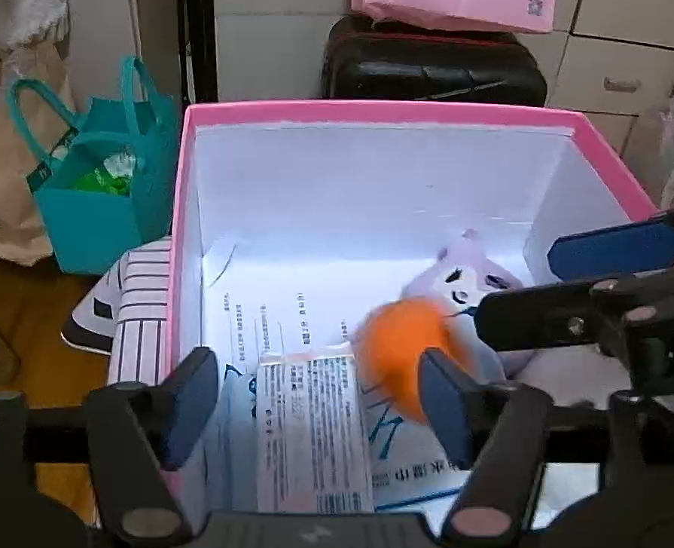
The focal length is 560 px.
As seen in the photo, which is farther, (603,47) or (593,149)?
(603,47)

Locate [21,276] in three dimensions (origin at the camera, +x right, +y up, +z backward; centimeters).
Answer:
(-69.3, -1.6, -110.2)

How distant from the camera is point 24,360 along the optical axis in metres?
0.981

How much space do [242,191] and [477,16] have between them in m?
0.674

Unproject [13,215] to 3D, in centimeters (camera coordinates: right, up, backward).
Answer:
(-55.9, 9.3, -85.6)

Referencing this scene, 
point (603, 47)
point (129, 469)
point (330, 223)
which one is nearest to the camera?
point (129, 469)

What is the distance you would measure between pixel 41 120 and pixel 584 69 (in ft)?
3.568

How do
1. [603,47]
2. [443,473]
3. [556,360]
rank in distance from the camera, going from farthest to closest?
[603,47] > [556,360] > [443,473]

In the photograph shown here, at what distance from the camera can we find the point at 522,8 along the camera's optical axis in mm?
783

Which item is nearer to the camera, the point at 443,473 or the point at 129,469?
the point at 129,469

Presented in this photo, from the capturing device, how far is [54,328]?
1.035 m

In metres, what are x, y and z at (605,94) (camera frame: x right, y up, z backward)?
(0.611, 0.392, -1.121)

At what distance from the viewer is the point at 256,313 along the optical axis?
29.7 centimetres

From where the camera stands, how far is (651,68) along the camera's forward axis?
1.076 m

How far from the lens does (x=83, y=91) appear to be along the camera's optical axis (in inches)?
43.00

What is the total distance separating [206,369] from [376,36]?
2.633 ft

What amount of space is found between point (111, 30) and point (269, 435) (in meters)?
1.058

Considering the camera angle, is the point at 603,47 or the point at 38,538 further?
the point at 603,47

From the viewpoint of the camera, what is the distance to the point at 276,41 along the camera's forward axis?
95.1cm

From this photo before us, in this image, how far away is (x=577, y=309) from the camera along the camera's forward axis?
0.140 meters

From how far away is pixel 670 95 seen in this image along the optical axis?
1.135 m

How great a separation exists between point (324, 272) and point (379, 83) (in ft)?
1.862

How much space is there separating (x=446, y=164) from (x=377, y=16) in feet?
2.079
